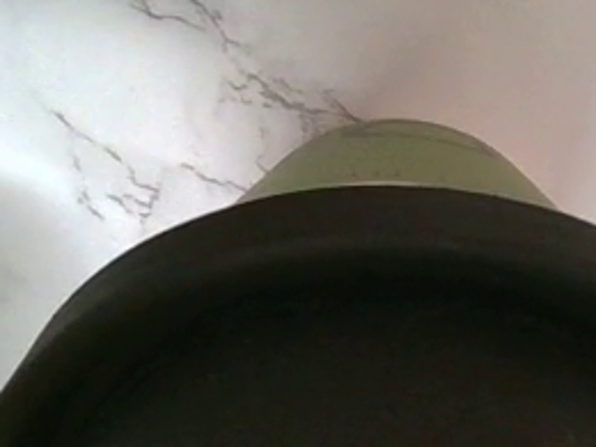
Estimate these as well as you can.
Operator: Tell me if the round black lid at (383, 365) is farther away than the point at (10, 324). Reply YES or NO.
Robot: NO
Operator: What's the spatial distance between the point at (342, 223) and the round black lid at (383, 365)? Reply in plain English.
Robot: 0.014 m or so.
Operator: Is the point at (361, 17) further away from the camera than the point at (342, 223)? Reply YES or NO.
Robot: YES
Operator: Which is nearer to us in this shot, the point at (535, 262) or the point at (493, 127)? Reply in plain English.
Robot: The point at (535, 262).
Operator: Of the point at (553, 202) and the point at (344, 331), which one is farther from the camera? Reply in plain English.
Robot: The point at (553, 202) is further away.
